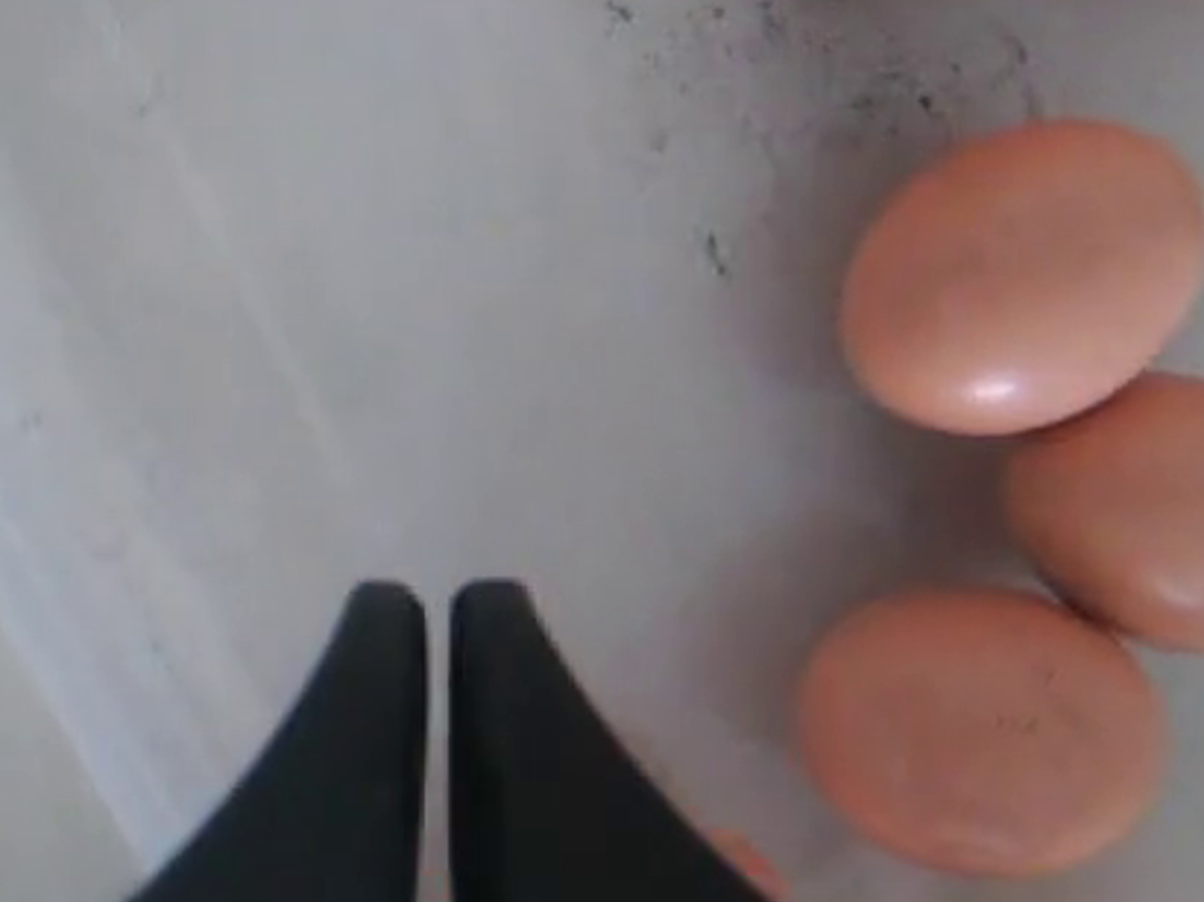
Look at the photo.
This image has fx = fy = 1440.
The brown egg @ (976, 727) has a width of 5.5 centimetres.
